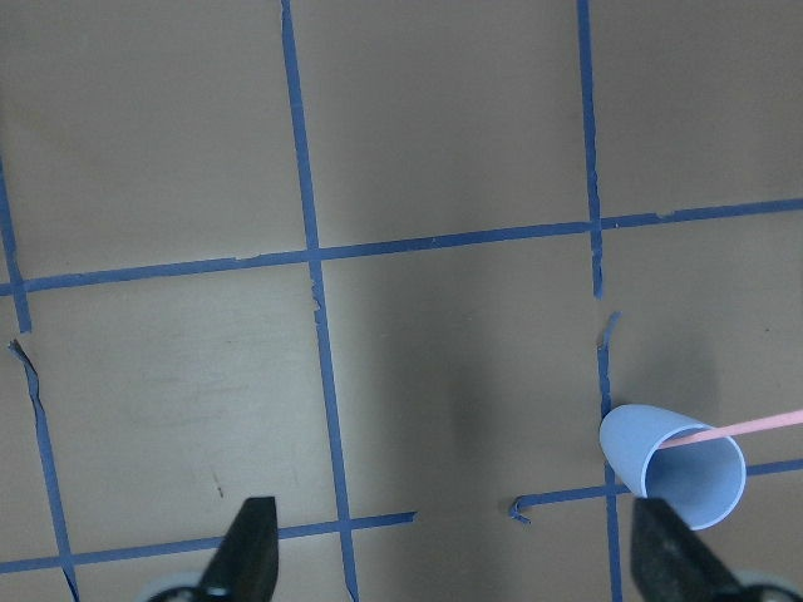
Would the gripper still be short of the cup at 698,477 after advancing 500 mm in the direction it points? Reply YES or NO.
NO
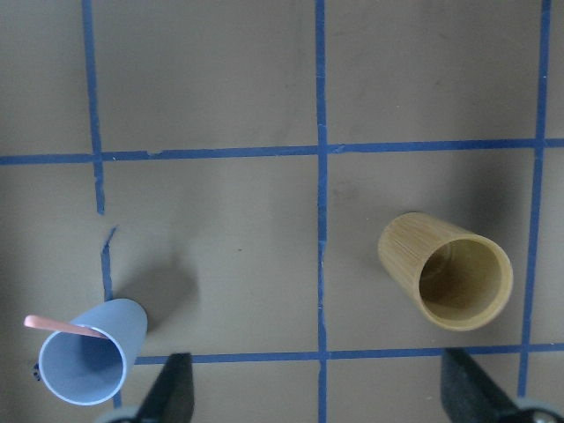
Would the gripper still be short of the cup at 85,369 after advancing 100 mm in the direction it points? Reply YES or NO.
YES
